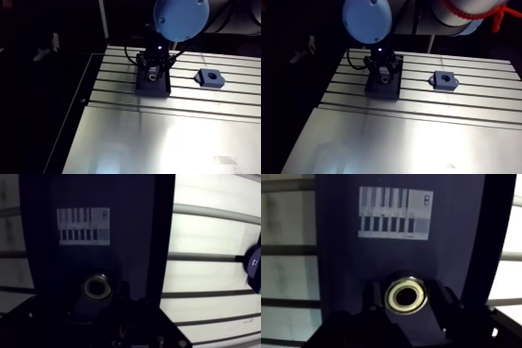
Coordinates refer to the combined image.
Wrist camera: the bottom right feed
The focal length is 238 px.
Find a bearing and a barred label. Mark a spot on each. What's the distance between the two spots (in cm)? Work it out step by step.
Bearing: pixel (405, 296), depth: about 18.2 cm
Barred label: pixel (395, 212), depth: about 15.8 cm
Offset in the image plane: about 6.1 cm
Depth offset = 18.2 - 15.8 = 2.4 cm
Straight-line distance = sqrt(offset in the image plane^2 + depth offset^2) = sqrt(6.1^2 + 2.4^2) = 6.6 cm
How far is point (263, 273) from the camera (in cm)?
18.4
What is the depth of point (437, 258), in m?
0.175
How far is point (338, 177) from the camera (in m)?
0.146
